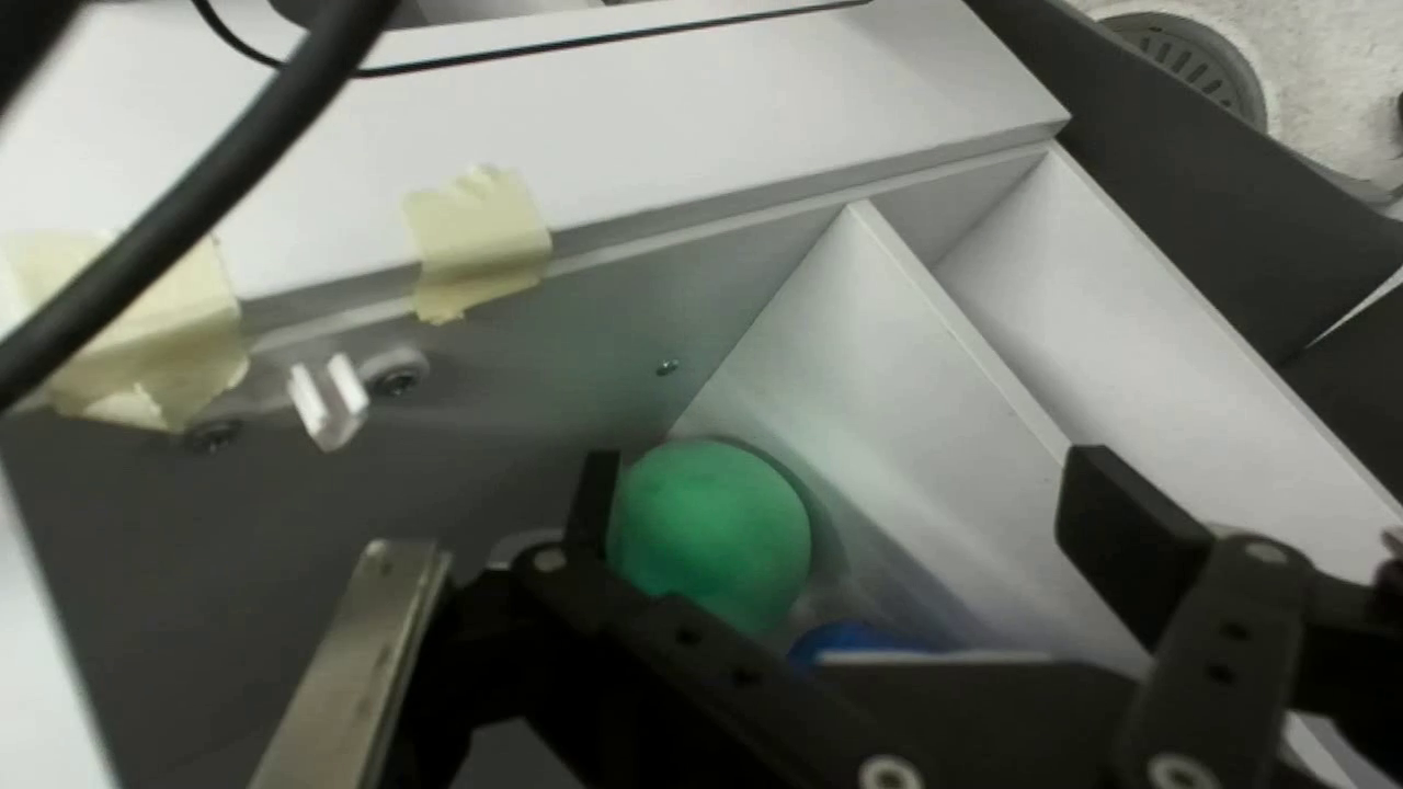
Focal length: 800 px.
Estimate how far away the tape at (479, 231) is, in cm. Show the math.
Physical size ≈ 2.1 cm
Edge pixels: (448, 186), (492, 298)
Size in pixels = √((492 − 448)² + (298 − 186)²) = 120 px
Distance = focal length × physical size / size in pixels = 800 × 2.1 / 120 = 14.0 cm
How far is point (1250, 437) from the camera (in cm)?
26.5
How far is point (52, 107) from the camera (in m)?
0.112
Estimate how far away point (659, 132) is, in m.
0.174
